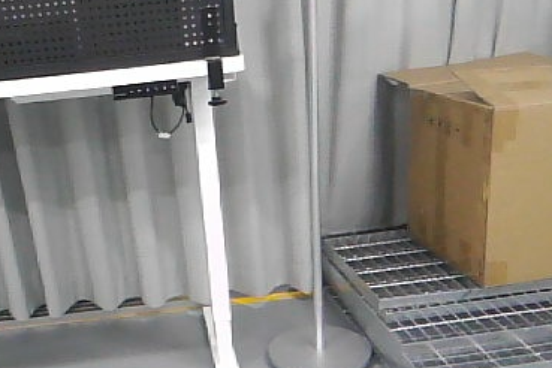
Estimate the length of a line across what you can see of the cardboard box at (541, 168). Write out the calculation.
Physical span ~ 52.9 cm
Endpoints: (536, 65), (548, 277)
Span in the image = sqrt((548 - 536)**2 + (277 - 65)**2) = 212 px
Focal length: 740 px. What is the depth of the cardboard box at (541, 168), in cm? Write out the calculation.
Distance = focal length * physical span / span in the image = 740 * 52.9 / 212 = 184.7 cm
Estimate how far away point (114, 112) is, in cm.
213.7
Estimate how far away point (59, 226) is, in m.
2.247
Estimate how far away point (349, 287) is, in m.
2.029
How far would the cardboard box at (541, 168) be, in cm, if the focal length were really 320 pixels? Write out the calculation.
Distance = focal length * physical span / span in the image = 320 * 52.9 / 212 = 79.8 cm
